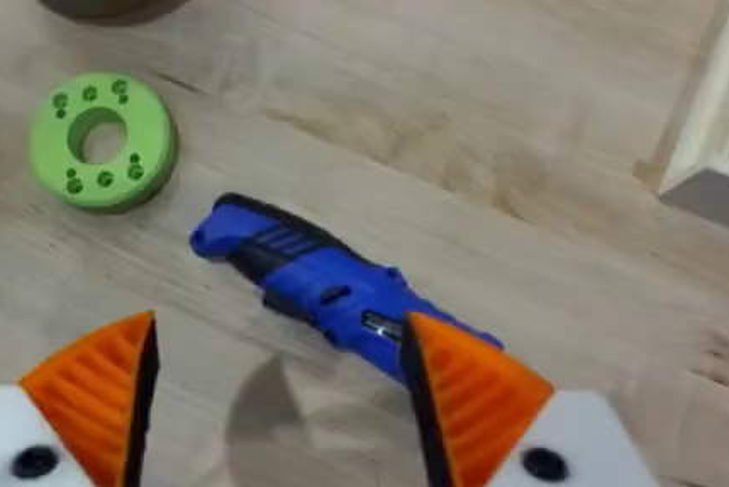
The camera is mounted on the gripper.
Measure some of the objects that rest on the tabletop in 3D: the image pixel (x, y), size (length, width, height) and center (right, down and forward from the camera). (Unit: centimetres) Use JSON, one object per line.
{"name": "green plastic ring", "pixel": [60, 126], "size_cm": [9.0, 8.7, 2.1], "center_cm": [-16.1, -6.1, 37.7]}

